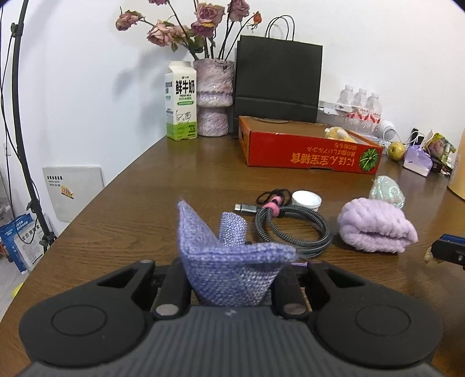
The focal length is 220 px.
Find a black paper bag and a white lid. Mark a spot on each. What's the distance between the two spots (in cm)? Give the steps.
Black paper bag: pixel (277, 81), depth: about 57.6 cm
White lid: pixel (306, 200), depth: about 28.3 cm
Offset in the image plane: about 34.6 cm
Depth offset = 57.6 - 28.3 = 29.3 cm
Straight-line distance = sqrt(offset in the image plane^2 + depth offset^2) = sqrt(34.6^2 + 29.3^2) = 45.3 cm
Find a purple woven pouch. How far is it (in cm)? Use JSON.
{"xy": [223, 255], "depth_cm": 6.2}
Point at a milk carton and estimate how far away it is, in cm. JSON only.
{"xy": [181, 101], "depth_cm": 56.1}
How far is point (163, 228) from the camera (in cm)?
24.3
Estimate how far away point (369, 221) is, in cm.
19.3
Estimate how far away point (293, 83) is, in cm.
57.5
